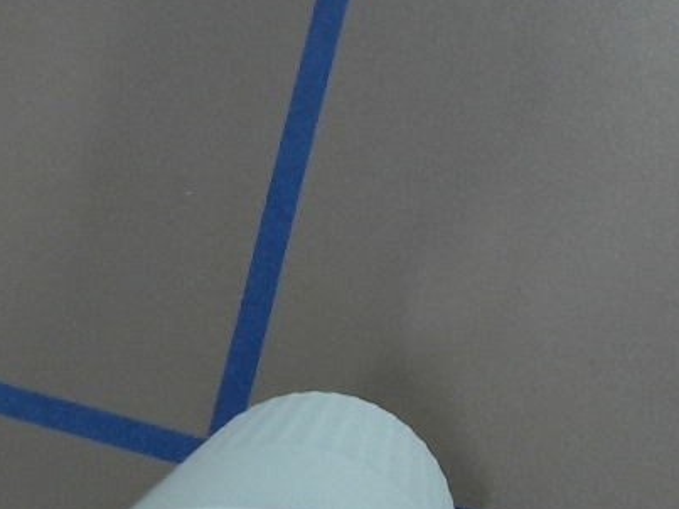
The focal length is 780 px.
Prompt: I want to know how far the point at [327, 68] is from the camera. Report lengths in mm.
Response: Its depth is about 252 millimeters.

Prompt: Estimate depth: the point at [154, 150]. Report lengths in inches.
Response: It's roughly 10.1 inches from the lens.

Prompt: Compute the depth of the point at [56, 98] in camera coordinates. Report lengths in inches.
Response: Depth: 10.3 inches.

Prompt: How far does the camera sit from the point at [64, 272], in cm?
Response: 26.0 centimeters from the camera.

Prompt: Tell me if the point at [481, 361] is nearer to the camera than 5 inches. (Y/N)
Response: N

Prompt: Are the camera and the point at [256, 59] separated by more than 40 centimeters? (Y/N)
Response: N

